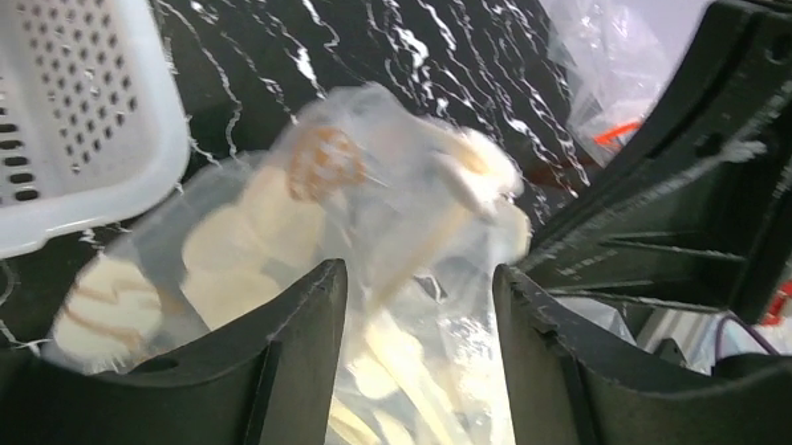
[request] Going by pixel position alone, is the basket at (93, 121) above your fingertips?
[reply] yes
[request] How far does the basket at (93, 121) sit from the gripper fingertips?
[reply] 0.197m
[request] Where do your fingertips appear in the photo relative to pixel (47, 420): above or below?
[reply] above
